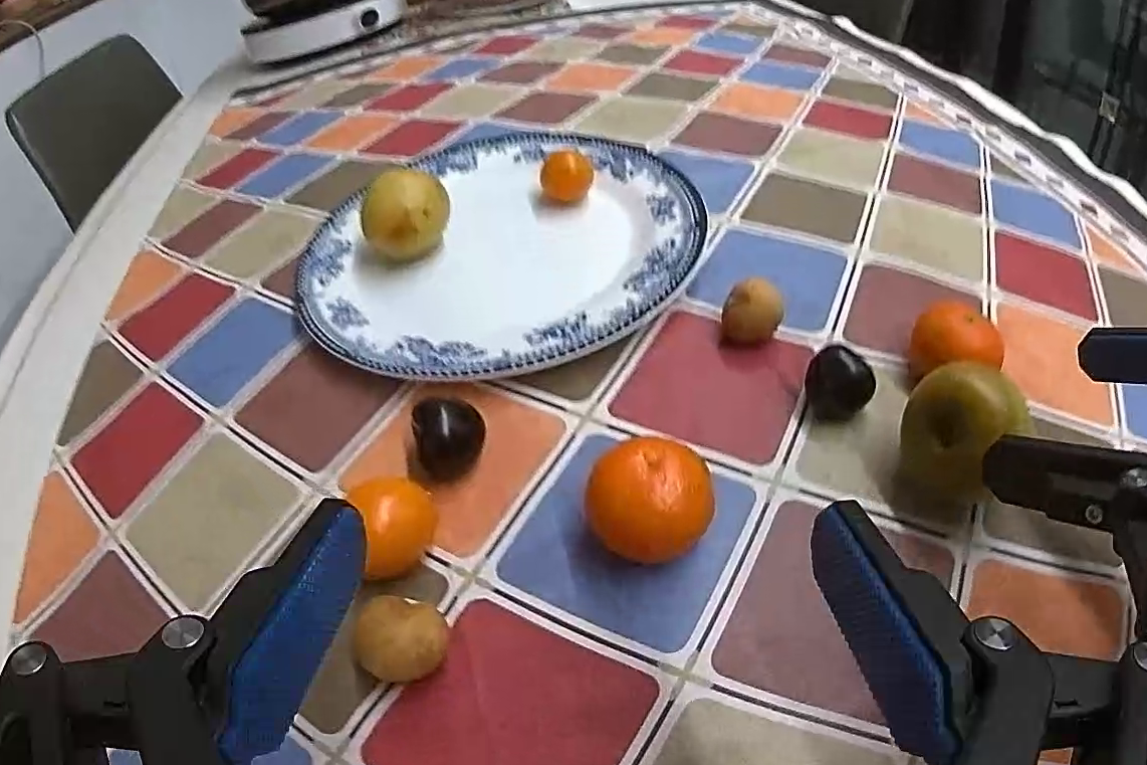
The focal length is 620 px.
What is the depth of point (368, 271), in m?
0.310
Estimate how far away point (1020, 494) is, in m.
0.121
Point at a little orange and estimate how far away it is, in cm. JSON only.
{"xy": [566, 177], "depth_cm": 33.3}
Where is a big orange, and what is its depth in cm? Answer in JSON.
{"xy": [649, 499], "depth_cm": 17.1}
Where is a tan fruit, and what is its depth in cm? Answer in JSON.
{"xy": [398, 636], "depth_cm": 15.2}
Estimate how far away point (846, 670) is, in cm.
15.3
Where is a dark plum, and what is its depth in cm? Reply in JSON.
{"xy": [448, 435], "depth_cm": 20.8}
